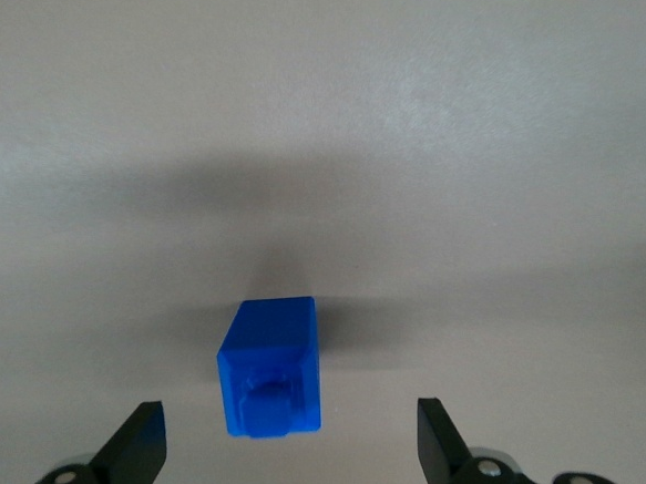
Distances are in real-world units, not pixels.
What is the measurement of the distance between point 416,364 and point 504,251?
8.8 centimetres

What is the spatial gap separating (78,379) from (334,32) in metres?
0.267

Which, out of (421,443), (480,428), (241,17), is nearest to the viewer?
(421,443)

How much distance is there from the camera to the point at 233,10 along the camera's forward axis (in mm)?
226

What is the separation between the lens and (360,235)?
25.0 centimetres

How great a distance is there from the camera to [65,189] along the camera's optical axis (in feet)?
0.821

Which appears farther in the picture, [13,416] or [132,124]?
[13,416]

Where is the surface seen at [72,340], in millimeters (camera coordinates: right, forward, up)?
(-161, 272, -64)

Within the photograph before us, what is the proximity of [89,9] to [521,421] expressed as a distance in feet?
1.157

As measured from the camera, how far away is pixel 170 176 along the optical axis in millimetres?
246

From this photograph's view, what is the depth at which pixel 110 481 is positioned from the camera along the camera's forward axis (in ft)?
0.340

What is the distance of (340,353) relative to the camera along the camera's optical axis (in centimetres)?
26.7

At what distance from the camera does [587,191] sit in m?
0.240

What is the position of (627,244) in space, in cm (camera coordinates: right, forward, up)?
(17.6, 24.5, -0.1)

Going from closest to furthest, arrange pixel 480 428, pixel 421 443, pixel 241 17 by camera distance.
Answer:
pixel 421 443, pixel 241 17, pixel 480 428

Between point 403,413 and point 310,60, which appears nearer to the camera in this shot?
point 310,60

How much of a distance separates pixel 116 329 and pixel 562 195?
28.0cm

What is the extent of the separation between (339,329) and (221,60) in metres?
0.169

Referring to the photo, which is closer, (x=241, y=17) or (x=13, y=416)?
(x=241, y=17)

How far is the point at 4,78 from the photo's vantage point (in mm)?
237

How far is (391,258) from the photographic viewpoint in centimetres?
25.3

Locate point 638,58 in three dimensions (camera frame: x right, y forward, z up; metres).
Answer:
(0.166, 0.224, 0.097)

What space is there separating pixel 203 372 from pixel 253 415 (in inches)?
3.84
